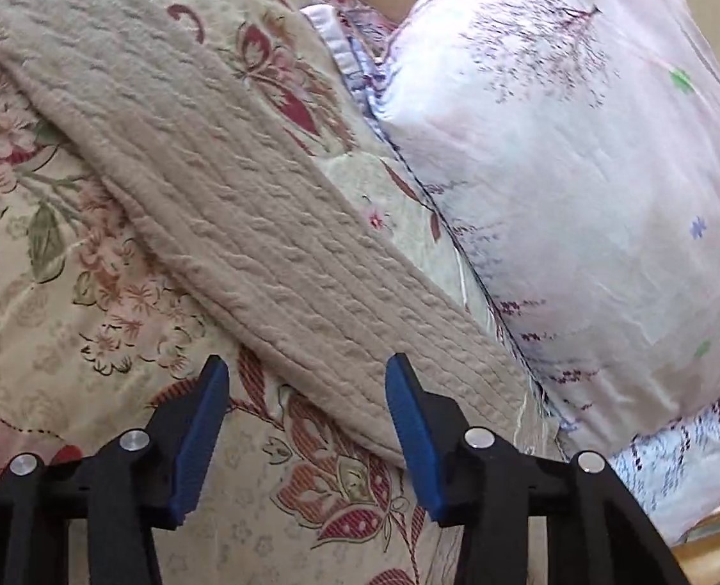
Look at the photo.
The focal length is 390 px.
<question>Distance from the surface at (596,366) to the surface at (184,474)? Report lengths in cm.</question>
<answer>35.7</answer>
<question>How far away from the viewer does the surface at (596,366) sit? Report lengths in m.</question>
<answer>0.315</answer>
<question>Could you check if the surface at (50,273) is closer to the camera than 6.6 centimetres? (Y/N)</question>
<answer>N</answer>
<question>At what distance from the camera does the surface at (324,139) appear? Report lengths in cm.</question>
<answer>22.2</answer>
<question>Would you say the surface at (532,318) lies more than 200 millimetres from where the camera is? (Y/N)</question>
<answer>Y</answer>
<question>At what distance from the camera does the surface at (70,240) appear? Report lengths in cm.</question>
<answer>9.1</answer>
